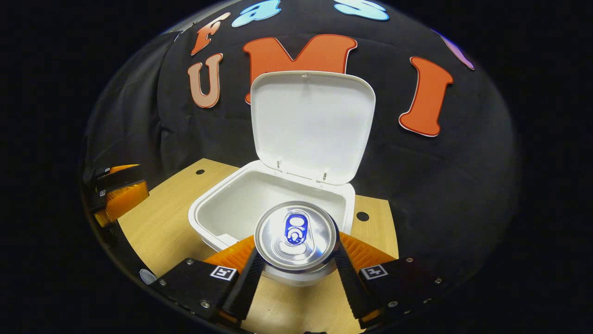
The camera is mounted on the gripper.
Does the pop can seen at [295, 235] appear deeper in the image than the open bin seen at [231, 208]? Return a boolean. false
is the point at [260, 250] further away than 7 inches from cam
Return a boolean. false
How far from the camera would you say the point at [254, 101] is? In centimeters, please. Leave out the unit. 20.9
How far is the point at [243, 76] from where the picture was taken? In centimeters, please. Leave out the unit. 37.3
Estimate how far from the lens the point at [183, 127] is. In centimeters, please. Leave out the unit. 61.7
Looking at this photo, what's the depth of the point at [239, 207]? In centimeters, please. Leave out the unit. 25.7
